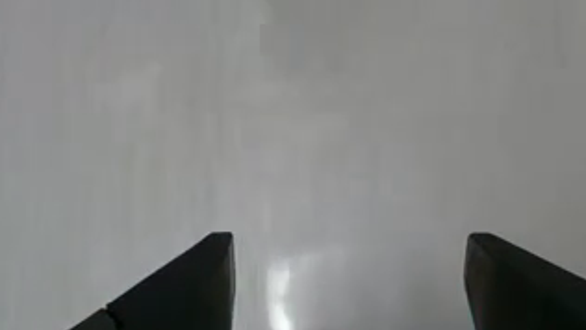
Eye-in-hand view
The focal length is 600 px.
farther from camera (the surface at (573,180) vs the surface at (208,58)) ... the surface at (208,58)
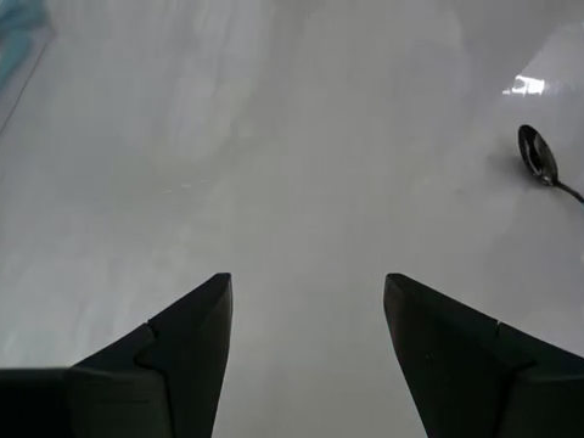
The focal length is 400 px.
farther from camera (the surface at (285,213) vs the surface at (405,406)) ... the surface at (285,213)
